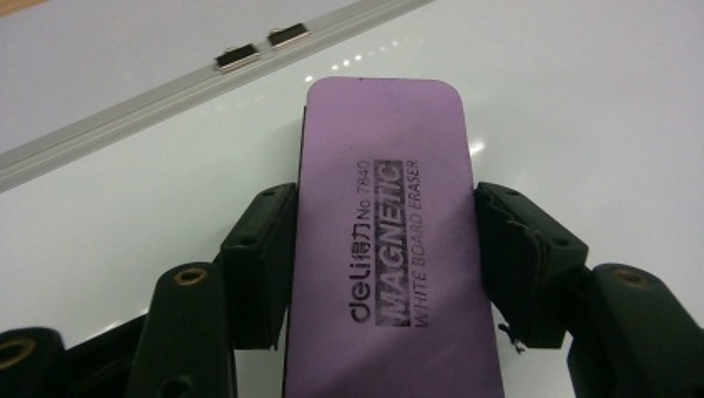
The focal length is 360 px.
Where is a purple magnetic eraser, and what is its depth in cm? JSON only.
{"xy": [392, 325], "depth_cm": 7.9}
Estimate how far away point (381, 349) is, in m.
0.077
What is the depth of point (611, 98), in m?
0.151
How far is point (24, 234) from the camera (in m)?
0.135
